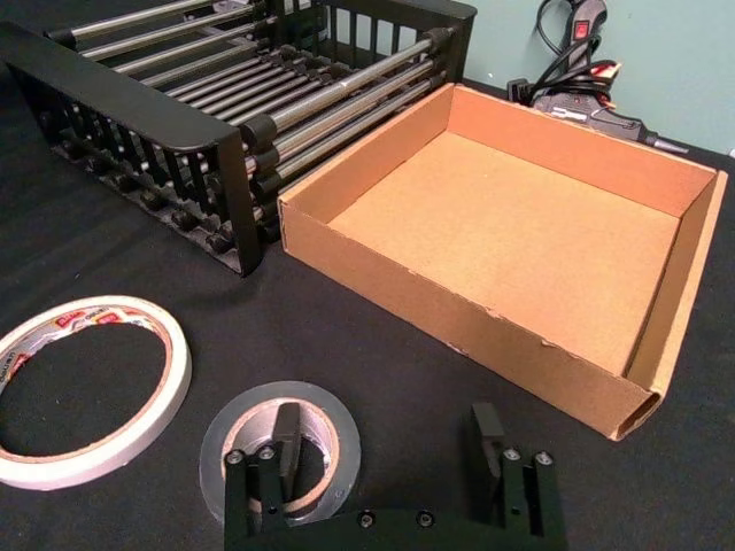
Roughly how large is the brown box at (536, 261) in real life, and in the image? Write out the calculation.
Physical span ≈ 20.3 cm
Edges: (300, 183), (689, 313)
Span in pixels = √((689 - 300)² + (313 - 183)²) = 410 px
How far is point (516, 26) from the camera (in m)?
0.414
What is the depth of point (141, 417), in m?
0.187
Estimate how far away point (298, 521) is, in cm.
16.5
